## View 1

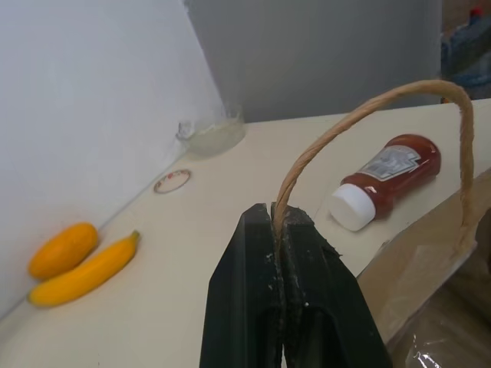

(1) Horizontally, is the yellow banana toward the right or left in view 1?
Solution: left
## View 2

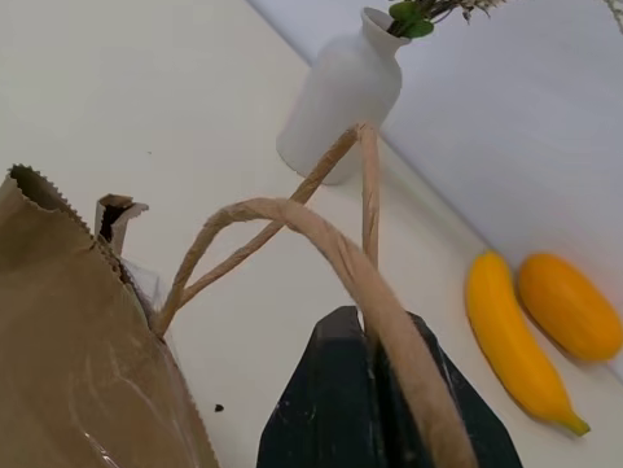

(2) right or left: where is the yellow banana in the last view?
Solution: right
